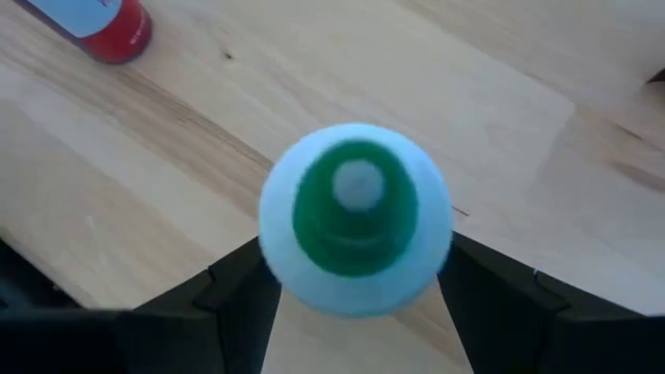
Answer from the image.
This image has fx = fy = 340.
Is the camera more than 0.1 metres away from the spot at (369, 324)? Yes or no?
yes
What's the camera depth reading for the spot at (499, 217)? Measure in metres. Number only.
0.14
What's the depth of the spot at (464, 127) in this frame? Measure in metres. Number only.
0.14
